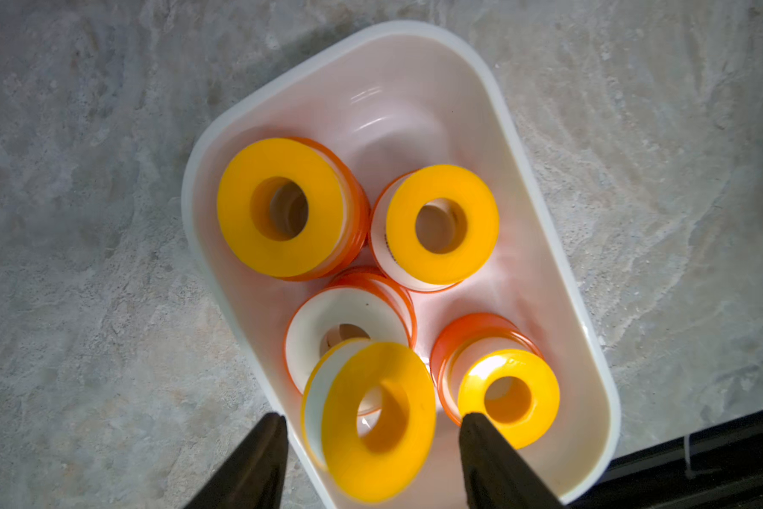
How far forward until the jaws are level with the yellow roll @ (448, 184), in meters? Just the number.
0.087
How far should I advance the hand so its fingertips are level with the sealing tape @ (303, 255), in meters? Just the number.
0.059
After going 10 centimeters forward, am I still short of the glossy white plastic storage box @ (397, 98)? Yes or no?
Yes
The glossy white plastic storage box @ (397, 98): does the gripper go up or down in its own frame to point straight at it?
up
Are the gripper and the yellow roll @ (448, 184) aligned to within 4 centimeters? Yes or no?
No
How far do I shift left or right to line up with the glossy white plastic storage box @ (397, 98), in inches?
right by 0.6
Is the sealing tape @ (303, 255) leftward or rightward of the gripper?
left
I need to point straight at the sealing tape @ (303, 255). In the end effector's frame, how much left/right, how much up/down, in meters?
left by 0.033; up by 0.029
